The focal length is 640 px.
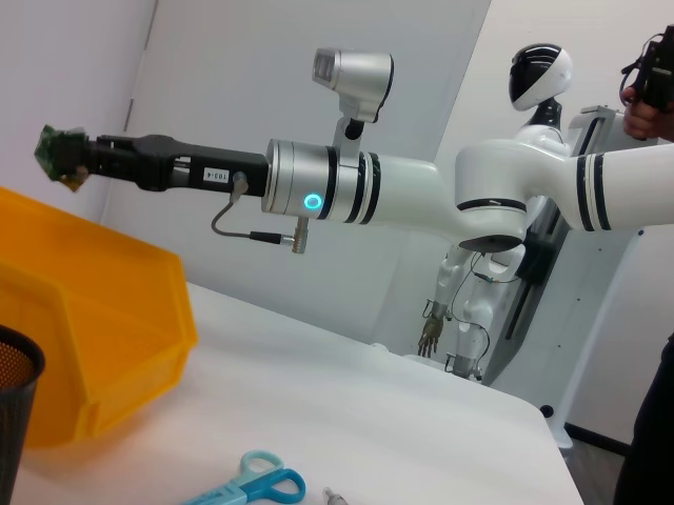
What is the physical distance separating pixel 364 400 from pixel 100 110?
18.17 inches

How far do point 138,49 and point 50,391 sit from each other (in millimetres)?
552

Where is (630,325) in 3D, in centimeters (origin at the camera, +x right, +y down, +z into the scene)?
(123.2, 29.1, 266.0)

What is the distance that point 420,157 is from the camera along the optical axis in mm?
808

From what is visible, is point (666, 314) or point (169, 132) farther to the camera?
point (666, 314)

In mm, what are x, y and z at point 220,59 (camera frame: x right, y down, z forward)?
(-139, -250, 822)

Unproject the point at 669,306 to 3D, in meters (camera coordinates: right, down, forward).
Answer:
(1.376, 0.210, 2.630)

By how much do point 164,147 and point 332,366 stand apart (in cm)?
31.6

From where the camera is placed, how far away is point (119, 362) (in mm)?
515

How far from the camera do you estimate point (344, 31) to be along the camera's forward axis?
2.595ft

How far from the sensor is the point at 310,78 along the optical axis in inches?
31.84

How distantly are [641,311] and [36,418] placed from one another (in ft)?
8.79

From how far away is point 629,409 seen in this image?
2733 mm

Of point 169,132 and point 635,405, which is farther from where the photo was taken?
point 635,405

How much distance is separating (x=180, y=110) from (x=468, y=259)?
1.60 m

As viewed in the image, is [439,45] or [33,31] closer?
[33,31]

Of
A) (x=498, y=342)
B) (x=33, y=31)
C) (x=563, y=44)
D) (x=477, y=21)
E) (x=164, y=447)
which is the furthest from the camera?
(x=563, y=44)

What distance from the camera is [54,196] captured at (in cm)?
73.5

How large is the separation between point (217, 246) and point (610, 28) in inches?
83.45

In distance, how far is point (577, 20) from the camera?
241.5 cm

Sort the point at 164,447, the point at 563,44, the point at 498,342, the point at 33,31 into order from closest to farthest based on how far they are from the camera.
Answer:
the point at 164,447
the point at 33,31
the point at 498,342
the point at 563,44

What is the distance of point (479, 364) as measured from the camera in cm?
205.8

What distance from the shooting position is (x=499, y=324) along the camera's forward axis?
203.1cm
